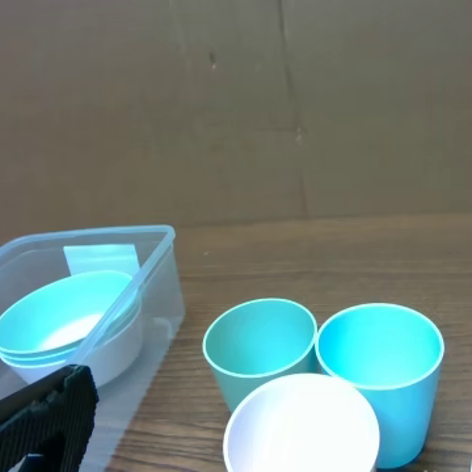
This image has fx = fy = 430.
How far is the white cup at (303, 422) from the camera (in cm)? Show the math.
True size ≈ 7.4 cm
Edge pixels: (228, 422), (376, 422)
Apparent size = 376 - 228 = 148 px
Depth = focal length · true size / apparent size = 430 · 7.4 / 148 = 21.5 cm
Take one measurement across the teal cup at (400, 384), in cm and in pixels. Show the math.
True size ≈ 8.6 cm
Edge pixels: (355, 307), (426, 429)
Apparent size = √((426 - 355)² + (429 - 307)²) = 141 px
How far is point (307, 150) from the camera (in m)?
0.590
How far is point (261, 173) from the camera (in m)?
0.618
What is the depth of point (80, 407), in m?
0.090
